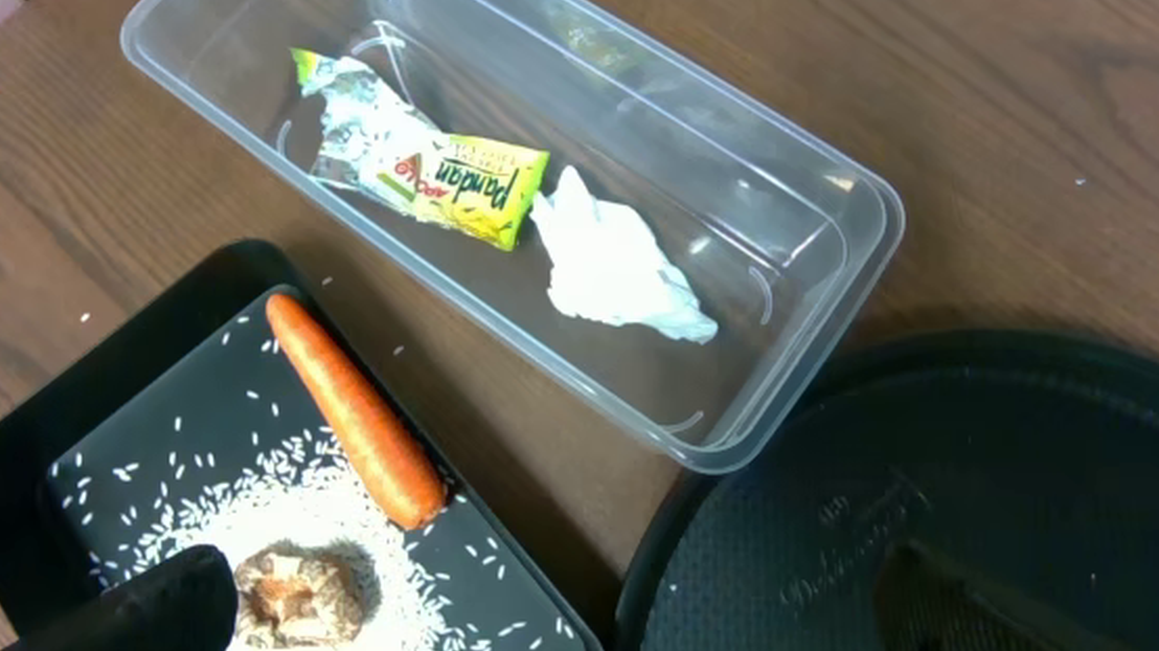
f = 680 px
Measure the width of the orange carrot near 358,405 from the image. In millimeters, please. 26 mm
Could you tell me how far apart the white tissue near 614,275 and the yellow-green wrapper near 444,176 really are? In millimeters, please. 104 mm
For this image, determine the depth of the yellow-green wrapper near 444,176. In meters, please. 0.345 m
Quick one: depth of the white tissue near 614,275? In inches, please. 12.3 in
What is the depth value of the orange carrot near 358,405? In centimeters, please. 31.5 cm
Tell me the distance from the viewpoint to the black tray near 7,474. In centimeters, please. 32.5 cm
